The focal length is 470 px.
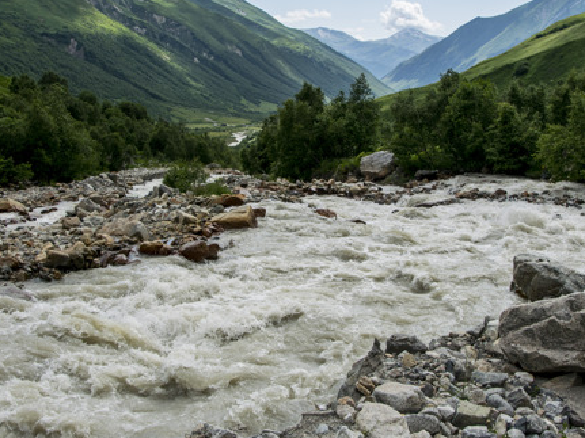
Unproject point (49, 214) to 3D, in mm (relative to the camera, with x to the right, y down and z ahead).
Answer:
(-18737, -364, 36042)

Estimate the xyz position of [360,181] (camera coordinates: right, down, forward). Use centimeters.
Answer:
(903, -515, 6256)

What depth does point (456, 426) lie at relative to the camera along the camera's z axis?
8623mm

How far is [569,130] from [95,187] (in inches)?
2083

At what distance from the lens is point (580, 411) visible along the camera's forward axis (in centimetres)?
906

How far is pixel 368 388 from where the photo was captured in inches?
396

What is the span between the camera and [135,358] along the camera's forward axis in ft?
42.7

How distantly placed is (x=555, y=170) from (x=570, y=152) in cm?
254

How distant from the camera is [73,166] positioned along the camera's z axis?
67.5 metres

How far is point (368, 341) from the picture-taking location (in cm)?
1418

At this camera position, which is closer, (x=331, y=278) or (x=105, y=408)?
(x=105, y=408)

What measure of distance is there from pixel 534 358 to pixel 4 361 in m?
12.9

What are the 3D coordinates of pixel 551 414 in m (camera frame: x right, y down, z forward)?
(4.65, 3.49, 8.77)

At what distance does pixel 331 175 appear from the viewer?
67.8m

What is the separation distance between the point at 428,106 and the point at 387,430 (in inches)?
2507

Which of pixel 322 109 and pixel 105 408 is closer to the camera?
pixel 105 408

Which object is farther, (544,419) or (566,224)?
(566,224)

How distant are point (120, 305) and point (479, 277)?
46.2 ft

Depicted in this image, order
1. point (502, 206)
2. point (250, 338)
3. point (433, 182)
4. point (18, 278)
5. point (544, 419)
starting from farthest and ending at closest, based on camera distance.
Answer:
1. point (433, 182)
2. point (502, 206)
3. point (18, 278)
4. point (250, 338)
5. point (544, 419)

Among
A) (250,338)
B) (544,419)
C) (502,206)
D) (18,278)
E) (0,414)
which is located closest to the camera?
(544,419)

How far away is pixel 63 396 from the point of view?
11092 mm

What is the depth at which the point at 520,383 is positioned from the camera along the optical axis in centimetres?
1004

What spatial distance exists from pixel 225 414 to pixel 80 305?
8328mm
